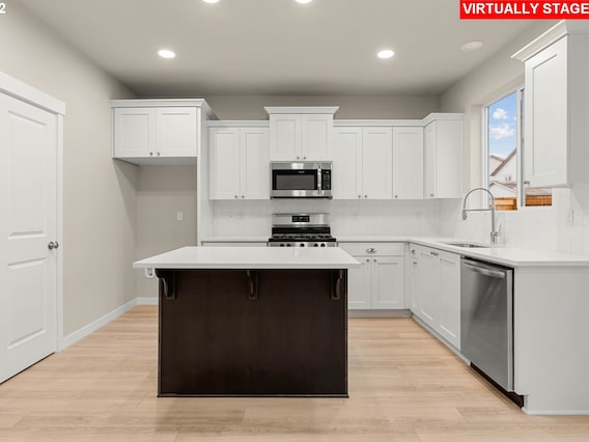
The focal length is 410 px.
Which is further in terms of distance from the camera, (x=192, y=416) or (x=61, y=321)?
(x=61, y=321)

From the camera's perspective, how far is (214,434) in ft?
7.15

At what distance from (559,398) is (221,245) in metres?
3.37

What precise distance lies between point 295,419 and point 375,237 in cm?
304

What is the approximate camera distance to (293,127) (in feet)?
16.1

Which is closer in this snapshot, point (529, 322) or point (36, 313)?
point (529, 322)

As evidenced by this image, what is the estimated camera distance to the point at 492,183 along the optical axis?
4.41 m

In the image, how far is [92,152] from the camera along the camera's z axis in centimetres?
410

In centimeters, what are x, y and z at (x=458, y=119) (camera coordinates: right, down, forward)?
(188, -115, 473)

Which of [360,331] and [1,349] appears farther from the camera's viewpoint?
[360,331]

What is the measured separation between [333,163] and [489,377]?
117 inches

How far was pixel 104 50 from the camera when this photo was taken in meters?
3.85

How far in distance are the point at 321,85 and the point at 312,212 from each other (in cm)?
156

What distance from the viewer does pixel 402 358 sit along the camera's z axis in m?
3.38

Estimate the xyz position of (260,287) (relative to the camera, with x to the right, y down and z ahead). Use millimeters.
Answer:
(-218, 431, 2656)

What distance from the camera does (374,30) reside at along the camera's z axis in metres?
3.46

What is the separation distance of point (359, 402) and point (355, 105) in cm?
387

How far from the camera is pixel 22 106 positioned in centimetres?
300

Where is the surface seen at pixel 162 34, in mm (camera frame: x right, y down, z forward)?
(-1129, -1588, 3510)

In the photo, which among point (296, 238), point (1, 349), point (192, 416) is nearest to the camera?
point (192, 416)

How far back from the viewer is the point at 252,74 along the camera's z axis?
453cm

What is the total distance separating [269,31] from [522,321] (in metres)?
2.88

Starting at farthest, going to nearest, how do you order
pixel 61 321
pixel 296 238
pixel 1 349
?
1. pixel 296 238
2. pixel 61 321
3. pixel 1 349
